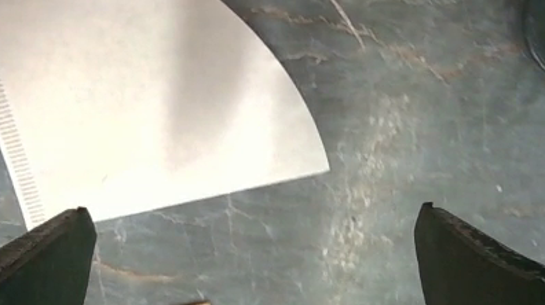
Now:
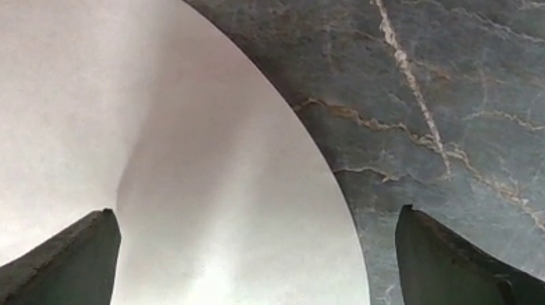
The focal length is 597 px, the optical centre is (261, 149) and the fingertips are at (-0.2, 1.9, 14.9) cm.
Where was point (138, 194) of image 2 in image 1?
[142, 101]
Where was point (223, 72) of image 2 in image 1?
[187, 0]
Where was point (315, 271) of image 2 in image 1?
[282, 140]
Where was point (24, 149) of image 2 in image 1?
[56, 82]
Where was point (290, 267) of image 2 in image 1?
[262, 141]
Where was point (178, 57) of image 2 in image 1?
out of view
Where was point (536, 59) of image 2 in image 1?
out of view
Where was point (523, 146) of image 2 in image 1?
[411, 17]
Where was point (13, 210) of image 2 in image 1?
[56, 131]
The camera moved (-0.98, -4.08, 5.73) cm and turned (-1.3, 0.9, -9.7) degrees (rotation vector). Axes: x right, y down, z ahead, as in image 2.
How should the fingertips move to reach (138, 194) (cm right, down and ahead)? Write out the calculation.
In image 1: (142, 101)
Lens distortion: small
Corrected for the turn = (142, 101) rotated by (1.3, -0.9, 9.7) degrees = (143, 67)
Parallax in y = 67 − 194 = -127 px
Pixels from centre = 67 − 149 = -82 px
Depth = (focal length × move down − pixels from centre × move ahead) / parallax = (597 × (-4.08) − (-82) × 5.73) / (-127) = (-2435.76 − (-469.86)) / (-127) = -1965.9 / (-127) = 15.5 cm
Right of the camera = (x − centre x) × depth / focal length = (138 − 261) × 15.5 / 597 = -3.2 cm
Down from the camera = (y − centre y) × depth / focal length = (194 − 149) × 15.5 / 597 = 1.2 cm
From the fingertips = (right, down, depth) − fingertips = (-3.2, 1.2, 15.5) − (-0.2, 1.9, 14.9) = (-3.0, -0.7, 0.6) cm
Would closing now pinch that exact spot? maybe
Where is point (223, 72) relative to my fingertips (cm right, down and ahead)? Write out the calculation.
In image 1: (187, 0)
Lens distortion: small
Corrected for the turn = (187, 0) rotated by (1.3, -0.9, 9.7) degrees = (205, -26)
Parallax in y = -26 − 72 = -98 px
Pixels from centre = -26 − 149 = -175 px
Depth = (focal length × move down − pixels from centre × move ahead) / parallax = (597 × (-4.08) − (-175) × 5.73) / (-98) = (-2435.76 − (-1002.75)) / (-98) = -1433.01 / (-98) = 14.6 cm
Right of the camera = (x − centre x) × depth / focal length = (223 − 261) × 14.6 / 597 = -0.9 cm
Down from the camera = (y − centre y) × depth / focal length = (72 − 149) × 14.6 / 597 = -1.9 cm
From the fingertips = (right, down, depth) − fingertips = (-0.9, -1.9, 14.6) − (-0.2, 1.9, 14.9) = (-0.7, -3.8, -0.3) cm
Would closing now pinch that exact spot? no
